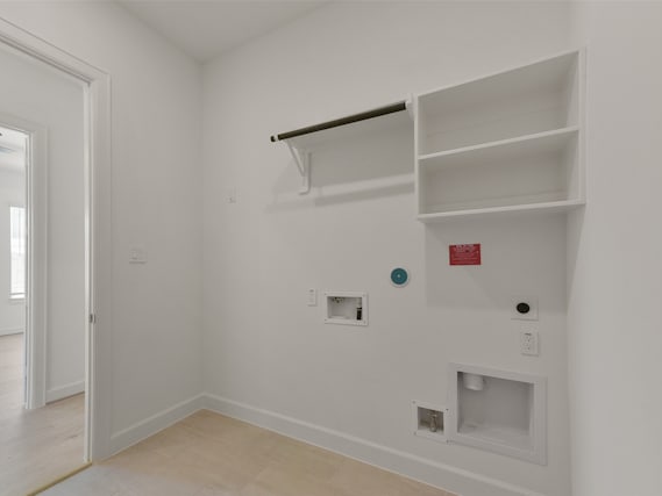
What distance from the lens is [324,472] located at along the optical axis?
5.87 feet

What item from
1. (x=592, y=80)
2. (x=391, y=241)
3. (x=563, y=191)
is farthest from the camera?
(x=391, y=241)

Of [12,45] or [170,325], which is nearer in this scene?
[12,45]

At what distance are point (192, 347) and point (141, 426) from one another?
62cm

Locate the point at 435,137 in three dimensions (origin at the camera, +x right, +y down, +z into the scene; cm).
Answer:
(57, -61, 173)

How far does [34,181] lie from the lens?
258cm

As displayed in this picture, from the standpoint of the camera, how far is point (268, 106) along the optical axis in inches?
90.6

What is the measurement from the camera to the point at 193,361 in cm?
250

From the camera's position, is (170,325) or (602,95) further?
(170,325)

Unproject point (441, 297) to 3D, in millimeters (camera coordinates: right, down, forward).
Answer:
(596, 273, 1717)

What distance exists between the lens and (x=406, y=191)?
1811 mm

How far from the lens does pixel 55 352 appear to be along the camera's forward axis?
2.69 metres

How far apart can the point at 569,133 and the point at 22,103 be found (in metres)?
3.95

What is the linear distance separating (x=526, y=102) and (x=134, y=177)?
7.83 ft

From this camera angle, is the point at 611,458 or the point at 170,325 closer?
the point at 611,458

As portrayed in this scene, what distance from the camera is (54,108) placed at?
9.05ft

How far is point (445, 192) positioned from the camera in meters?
1.70

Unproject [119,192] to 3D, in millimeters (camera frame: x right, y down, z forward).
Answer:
(-1421, -373, 1991)

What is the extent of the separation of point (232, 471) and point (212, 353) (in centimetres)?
96

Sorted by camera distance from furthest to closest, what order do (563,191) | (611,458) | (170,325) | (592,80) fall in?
(170,325) → (563,191) → (592,80) → (611,458)

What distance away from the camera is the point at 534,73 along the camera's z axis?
138 cm

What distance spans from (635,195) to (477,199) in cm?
89

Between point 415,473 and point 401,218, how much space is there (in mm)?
1431
